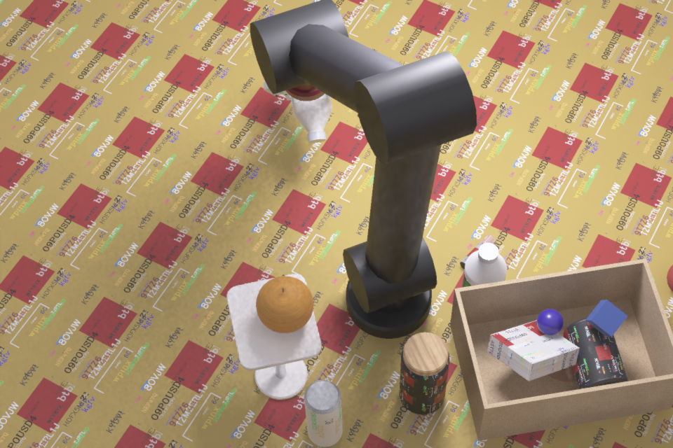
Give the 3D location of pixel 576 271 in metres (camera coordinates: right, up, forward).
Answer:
(0.366, -0.072, 1.861)

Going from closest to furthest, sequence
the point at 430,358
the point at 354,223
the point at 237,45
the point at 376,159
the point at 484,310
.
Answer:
the point at 376,159 < the point at 430,358 < the point at 484,310 < the point at 354,223 < the point at 237,45

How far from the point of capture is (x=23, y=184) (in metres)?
2.12

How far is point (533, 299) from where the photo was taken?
191.1cm

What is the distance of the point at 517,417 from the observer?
5.879 feet

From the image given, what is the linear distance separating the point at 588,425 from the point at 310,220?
56.8cm

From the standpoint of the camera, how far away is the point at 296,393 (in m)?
1.89

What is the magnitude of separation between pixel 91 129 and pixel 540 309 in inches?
33.58

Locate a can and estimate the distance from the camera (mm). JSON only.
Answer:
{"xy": [594, 356], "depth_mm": 1828}

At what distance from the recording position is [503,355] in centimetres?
182.7

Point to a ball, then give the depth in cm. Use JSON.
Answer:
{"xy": [549, 322], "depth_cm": 183.6}

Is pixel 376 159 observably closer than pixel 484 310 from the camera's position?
Yes

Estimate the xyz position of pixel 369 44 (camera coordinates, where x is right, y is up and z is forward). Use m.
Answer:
(0.062, 0.334, 2.266)

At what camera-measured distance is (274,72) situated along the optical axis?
5.390 ft

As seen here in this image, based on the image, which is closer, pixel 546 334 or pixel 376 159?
pixel 376 159

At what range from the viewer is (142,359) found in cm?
193.1

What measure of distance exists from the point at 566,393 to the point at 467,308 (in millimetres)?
222

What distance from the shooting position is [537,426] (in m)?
1.84

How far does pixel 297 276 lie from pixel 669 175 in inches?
28.29
